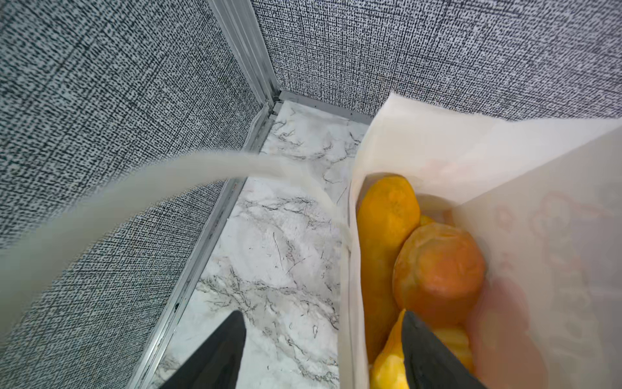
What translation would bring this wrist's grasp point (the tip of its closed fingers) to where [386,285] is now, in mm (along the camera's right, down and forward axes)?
(62, 24, 110)

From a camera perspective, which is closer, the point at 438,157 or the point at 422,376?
the point at 422,376

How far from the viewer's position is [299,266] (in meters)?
0.356

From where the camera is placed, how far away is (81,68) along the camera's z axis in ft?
0.690

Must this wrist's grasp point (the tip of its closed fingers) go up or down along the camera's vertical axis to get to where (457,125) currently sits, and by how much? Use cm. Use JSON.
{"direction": "up", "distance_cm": 8.8}

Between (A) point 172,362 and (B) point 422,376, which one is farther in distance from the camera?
(A) point 172,362

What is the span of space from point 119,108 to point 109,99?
0.039ft

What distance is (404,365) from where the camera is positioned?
8.3cm

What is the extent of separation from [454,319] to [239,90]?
47.0 cm

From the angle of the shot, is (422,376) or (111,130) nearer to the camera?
(422,376)

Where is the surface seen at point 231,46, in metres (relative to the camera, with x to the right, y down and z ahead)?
(-0.154, -0.244, 0.369)

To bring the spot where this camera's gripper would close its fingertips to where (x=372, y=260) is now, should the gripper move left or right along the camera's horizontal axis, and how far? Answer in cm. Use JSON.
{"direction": "right", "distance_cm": 4.8}

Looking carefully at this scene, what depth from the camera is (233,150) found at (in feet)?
1.528

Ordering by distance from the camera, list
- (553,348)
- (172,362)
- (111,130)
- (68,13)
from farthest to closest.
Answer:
(172,362) → (111,130) → (68,13) → (553,348)

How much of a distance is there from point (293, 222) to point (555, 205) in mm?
311

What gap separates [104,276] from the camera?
0.951ft

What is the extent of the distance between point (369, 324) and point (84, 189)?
0.331 m

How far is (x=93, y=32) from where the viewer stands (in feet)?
0.691

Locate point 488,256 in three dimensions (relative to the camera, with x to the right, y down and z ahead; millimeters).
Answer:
(152, 47, 198)

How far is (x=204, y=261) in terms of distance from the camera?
0.376 meters

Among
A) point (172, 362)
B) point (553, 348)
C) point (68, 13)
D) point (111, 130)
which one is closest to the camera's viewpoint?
point (553, 348)

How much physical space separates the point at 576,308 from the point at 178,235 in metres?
0.487

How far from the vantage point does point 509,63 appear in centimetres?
27.6

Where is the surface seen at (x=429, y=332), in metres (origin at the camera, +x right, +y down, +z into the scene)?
(0.039, 0.045, 0.079)

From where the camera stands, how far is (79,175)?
0.235 m

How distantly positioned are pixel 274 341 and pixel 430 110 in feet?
1.152

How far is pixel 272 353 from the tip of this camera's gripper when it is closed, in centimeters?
29.4
